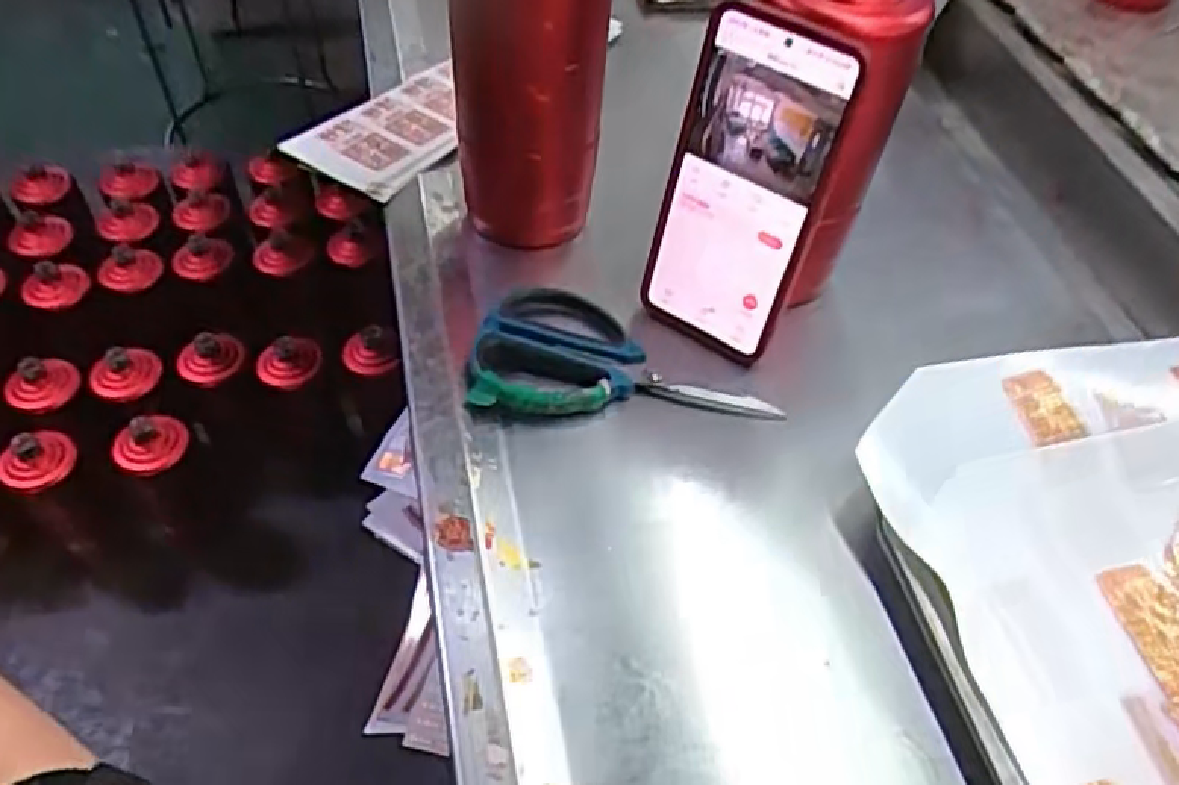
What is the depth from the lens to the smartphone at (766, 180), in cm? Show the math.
Edge pixels: (798, 20), (686, 334)
Actual size across the view ≈ 17.1 cm
Size in the image = √((798 − 686)² + (334 − 20)²) = 333 px
Focal length ≈ 910 px
Depth = focal length × actual size ÷ size in the image = 910 × 17.1 ÷ 333 = 46.7 cm
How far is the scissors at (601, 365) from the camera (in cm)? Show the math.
Edge pixels: (467, 405), (777, 407)
Actual size across the view ≈ 16.9 cm
Size in the image = √((777 − 467)² + (407 − 405)²) = 310 px
Depth = focal length × actual size ÷ size in the image = 910 × 16.9 ÷ 310 = 49.6 cm
